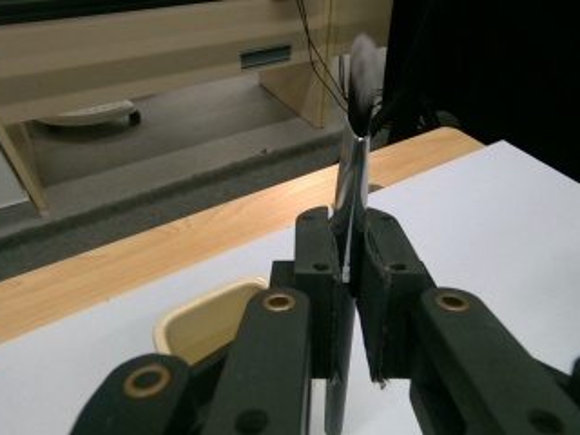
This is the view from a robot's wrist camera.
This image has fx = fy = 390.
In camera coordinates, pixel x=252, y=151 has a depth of 66 in.
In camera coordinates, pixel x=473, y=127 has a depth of 55 in.
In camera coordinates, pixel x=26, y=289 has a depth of 16 in.
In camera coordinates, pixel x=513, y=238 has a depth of 18 in.
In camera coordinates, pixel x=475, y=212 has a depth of 19 in.
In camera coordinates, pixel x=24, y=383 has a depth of 13 in.
